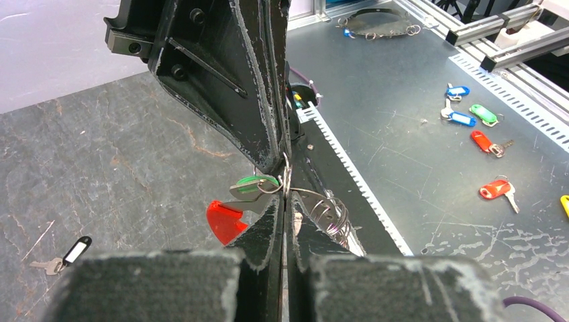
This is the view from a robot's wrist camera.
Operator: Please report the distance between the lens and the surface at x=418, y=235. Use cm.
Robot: approximately 41.9 centimeters
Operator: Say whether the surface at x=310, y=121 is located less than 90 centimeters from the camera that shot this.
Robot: yep
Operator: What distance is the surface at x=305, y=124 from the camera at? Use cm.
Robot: approximately 56.0 centimeters
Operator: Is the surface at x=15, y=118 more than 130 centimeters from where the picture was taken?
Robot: nope
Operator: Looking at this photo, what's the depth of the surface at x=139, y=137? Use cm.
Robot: approximately 57.4 centimeters
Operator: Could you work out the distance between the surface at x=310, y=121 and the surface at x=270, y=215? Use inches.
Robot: approximately 18.4 inches
